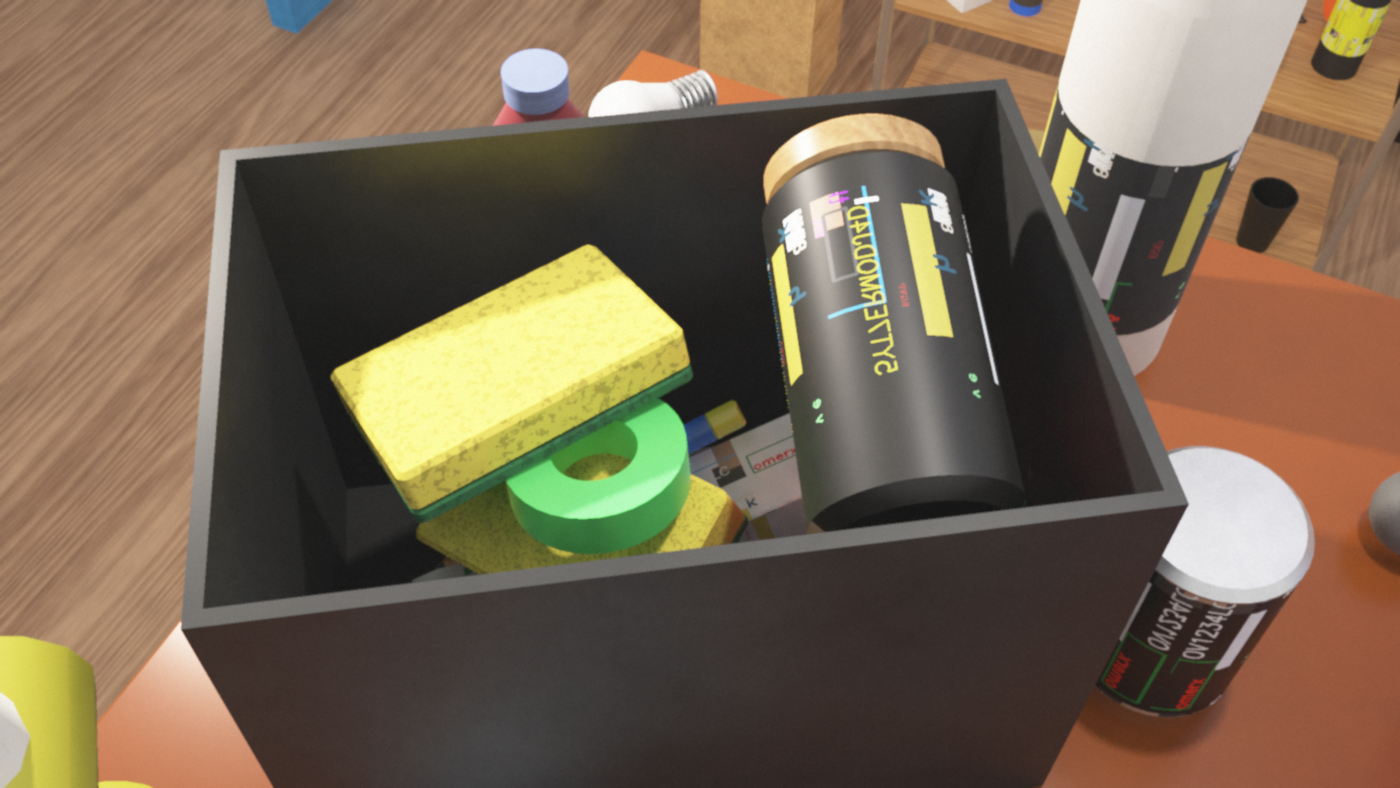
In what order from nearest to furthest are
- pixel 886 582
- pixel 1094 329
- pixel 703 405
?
pixel 886 582 → pixel 1094 329 → pixel 703 405

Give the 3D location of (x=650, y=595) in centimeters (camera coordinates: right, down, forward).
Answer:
(-1.5, 6.1, 42.5)

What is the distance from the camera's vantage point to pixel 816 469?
456 millimetres

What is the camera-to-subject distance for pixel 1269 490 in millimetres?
566

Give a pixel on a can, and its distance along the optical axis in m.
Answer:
(1211,585), 0.539 m

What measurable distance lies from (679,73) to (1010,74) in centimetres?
154.1

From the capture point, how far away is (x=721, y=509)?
0.519m

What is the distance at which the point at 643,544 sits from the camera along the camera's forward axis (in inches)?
20.48

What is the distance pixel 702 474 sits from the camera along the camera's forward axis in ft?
1.917

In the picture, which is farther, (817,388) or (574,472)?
(574,472)

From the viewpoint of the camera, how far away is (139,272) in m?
2.029

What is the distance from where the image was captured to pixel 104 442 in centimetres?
184.5

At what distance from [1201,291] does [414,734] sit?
511mm

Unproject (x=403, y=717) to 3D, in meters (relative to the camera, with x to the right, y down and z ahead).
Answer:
(-0.098, 0.106, 0.464)

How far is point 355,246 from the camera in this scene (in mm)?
561

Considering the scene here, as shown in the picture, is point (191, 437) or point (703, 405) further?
point (191, 437)

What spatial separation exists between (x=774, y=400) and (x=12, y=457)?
58.10 inches

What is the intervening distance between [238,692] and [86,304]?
173.0 centimetres
